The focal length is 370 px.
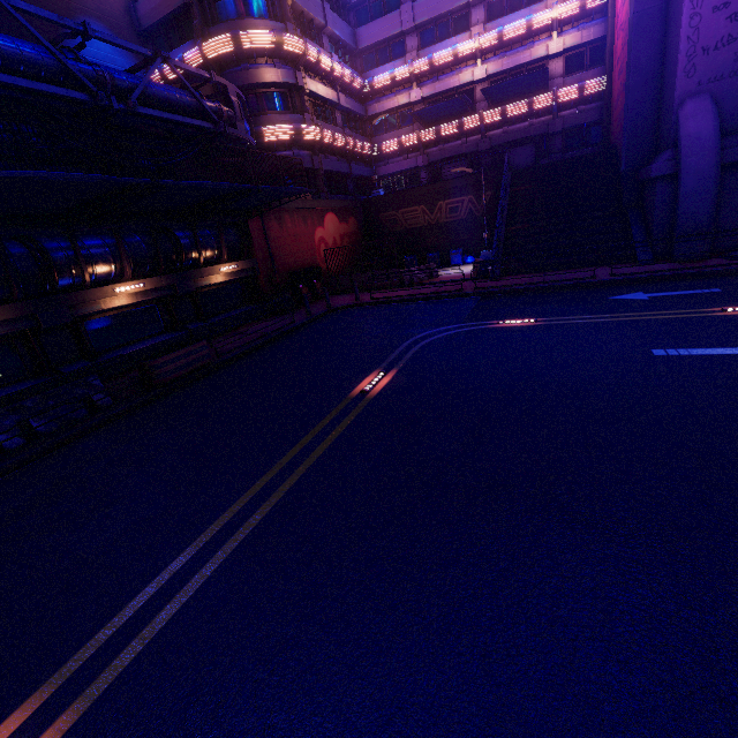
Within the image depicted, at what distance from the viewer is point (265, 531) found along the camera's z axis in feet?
15.9

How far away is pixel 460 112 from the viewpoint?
2841cm

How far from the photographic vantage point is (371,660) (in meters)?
3.16

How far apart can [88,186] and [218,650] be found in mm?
11002

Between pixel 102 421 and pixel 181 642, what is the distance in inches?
308

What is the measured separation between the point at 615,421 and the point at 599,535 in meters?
2.57

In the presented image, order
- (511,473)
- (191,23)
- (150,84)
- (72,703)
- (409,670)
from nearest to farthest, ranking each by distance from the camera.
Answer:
(409,670) → (72,703) → (511,473) → (150,84) → (191,23)

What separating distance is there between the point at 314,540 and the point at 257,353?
10235 mm

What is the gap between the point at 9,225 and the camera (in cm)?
1066

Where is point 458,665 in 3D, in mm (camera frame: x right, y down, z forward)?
(728, 2420, 3008)

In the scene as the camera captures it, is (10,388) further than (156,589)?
Yes

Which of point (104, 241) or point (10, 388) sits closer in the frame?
point (10, 388)

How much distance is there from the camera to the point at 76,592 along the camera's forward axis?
4.42 meters

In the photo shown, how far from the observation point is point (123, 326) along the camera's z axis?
14.4 metres

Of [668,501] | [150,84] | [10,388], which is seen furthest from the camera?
[150,84]

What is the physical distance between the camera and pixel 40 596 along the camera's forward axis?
445cm

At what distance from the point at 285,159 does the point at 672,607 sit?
2666cm

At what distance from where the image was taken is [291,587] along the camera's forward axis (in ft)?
13.0

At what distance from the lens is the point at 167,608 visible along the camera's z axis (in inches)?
157

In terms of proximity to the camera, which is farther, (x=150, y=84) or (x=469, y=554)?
(x=150, y=84)

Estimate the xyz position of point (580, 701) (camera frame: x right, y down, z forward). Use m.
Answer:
(1.53, 2.40, 2.66)

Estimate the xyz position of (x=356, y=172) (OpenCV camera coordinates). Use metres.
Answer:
(-0.99, -16.03, 30.08)

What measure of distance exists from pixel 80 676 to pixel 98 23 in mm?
31487
